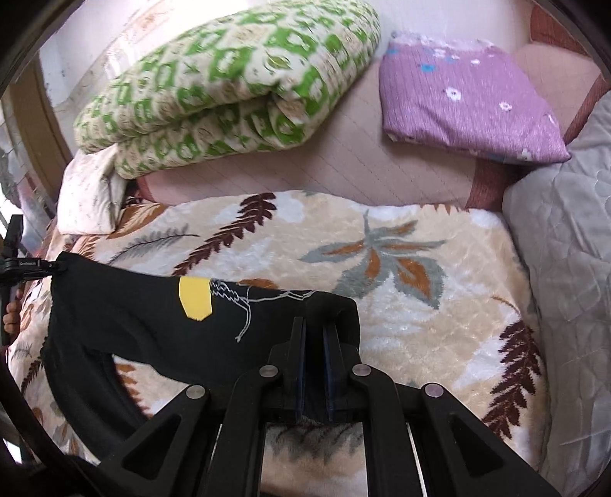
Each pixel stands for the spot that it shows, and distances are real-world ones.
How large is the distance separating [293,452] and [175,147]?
0.39 metres

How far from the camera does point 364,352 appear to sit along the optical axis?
189 millimetres

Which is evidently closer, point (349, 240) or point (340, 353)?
point (340, 353)

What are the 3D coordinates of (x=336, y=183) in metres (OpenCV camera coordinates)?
(0.045, -0.094, 0.333)

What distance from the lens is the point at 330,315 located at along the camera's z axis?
0.13 m

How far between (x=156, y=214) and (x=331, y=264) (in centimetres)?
39.7

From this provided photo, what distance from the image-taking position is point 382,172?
0.30 metres

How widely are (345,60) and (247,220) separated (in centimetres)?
26.4

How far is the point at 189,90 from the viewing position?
0.18 m

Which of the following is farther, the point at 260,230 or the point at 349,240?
the point at 260,230

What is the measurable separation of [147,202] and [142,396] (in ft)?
1.43

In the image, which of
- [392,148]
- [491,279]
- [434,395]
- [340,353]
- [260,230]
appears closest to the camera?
[434,395]

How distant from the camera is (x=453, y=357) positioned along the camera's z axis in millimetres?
164

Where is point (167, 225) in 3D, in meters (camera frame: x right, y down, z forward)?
(-0.261, -0.046, 0.393)

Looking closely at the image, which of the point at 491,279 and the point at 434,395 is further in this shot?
the point at 491,279

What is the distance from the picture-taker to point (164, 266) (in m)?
0.31

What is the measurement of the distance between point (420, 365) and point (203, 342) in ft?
0.59

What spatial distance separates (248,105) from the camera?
0.23 m

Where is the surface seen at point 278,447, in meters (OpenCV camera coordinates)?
(-0.023, 0.160, 0.141)

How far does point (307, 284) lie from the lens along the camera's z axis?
0.830 ft

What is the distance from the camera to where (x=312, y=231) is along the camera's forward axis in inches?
12.14

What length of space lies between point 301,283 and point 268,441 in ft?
0.54

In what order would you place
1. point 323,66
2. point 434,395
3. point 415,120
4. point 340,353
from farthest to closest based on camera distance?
point 415,120, point 323,66, point 340,353, point 434,395
